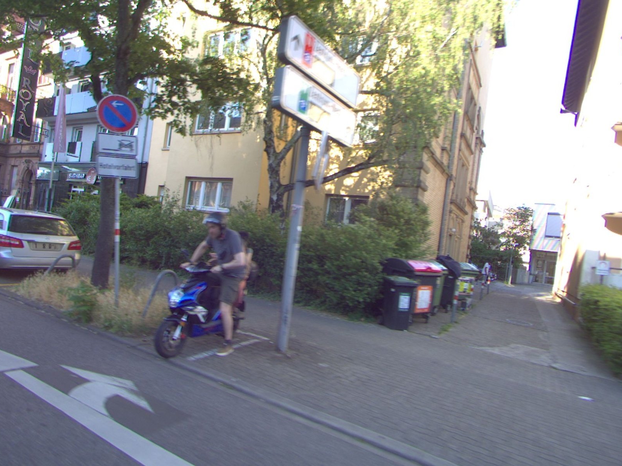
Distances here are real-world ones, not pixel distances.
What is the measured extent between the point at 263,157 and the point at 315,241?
19.4 ft

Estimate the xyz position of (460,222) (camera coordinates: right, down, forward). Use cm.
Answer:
(751, -49, 1965)

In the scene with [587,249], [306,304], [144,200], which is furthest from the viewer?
[144,200]

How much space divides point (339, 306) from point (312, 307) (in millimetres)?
634

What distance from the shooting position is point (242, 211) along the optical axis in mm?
13805

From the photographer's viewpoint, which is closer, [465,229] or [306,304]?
[306,304]

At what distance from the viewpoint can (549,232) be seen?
3742 cm

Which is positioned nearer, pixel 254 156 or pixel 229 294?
pixel 229 294

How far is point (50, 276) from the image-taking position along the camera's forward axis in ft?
24.2

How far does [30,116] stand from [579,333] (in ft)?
99.3

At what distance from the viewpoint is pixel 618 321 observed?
22.7ft

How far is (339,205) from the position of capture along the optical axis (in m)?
13.5

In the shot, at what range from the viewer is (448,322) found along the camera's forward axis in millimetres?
9742

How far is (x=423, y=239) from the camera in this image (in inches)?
434

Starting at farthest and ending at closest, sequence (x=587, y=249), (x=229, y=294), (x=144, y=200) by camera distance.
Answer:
(x=144, y=200) → (x=587, y=249) → (x=229, y=294)

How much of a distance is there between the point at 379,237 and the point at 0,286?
25.8ft

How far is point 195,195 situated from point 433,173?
9422 mm

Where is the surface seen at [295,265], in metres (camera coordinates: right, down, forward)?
(-0.22, 0.45, 5.42)

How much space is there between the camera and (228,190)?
15.0 meters

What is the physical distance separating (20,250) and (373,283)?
7.50 metres

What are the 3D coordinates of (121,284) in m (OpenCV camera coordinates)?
(-3.58, 0.93, 7.10)

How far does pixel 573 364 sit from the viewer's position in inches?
289

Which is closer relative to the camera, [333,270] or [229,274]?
[229,274]
